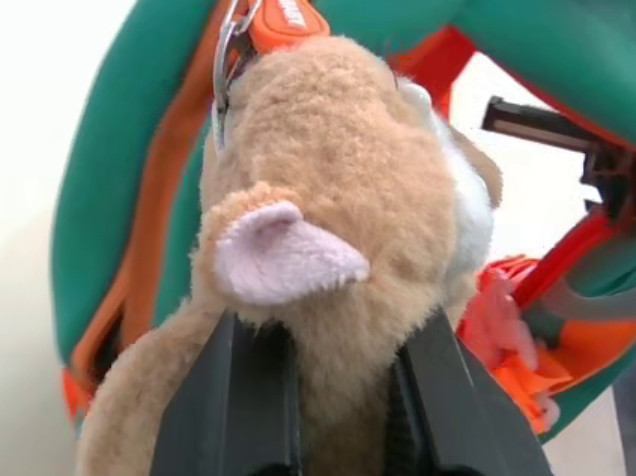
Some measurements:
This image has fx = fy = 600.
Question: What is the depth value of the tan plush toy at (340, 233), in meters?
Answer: Approximately 0.070 meters

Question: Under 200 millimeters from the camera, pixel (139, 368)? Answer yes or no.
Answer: Yes

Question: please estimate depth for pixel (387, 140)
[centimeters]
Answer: Approximately 7.9 centimeters

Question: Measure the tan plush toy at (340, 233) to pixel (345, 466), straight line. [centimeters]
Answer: Approximately 2.9 centimeters

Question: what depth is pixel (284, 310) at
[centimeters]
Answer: Approximately 6.8 centimeters

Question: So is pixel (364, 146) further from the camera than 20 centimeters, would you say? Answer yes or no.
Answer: No

